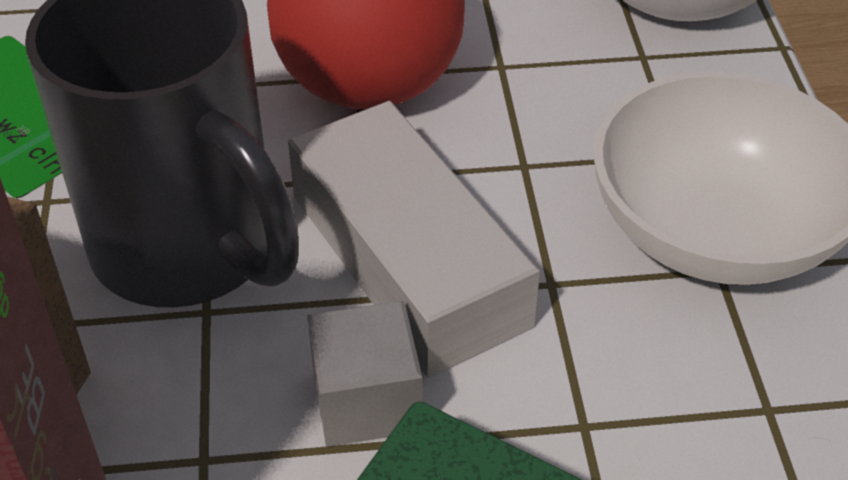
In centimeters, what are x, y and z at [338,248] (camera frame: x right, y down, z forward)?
(-3.0, 0.3, 43.2)

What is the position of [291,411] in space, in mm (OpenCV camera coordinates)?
(-42, 54, 393)

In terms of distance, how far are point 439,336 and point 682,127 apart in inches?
5.44

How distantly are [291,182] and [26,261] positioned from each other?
0.20 metres

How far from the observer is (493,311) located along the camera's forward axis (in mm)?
396

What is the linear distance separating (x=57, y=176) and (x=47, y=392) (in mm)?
196

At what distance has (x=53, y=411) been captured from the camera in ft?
0.95

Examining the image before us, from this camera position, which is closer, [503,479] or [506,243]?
[503,479]

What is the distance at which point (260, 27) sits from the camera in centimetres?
52.8

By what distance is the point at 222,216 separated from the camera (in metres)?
0.40

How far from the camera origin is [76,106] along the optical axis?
0.36 m

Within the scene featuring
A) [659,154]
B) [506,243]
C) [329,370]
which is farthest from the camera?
[659,154]

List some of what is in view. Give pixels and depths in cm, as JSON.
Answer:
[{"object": "bowl", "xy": [726, 176], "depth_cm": 46.0}, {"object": "cube", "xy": [363, 370], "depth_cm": 36.6}]

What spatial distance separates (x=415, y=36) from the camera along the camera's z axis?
0.45 meters

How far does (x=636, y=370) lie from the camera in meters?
0.40

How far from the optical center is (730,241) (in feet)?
1.44

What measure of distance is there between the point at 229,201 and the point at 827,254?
19.4 centimetres

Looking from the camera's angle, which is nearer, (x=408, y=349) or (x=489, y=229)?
(x=408, y=349)
